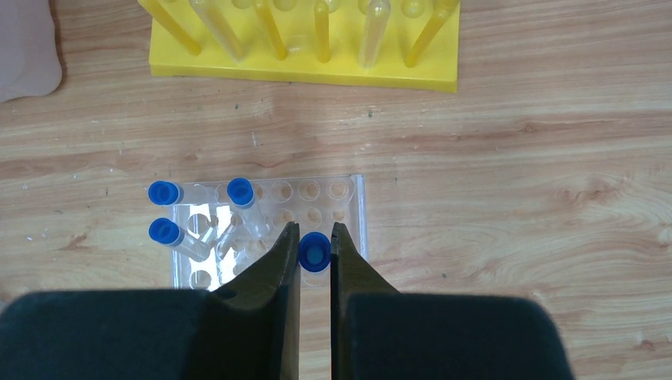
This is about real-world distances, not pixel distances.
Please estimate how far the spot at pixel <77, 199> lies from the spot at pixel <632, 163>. 43.1 cm
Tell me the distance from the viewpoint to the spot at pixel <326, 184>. 26.0 cm
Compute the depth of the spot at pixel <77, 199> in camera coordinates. 26.3 cm
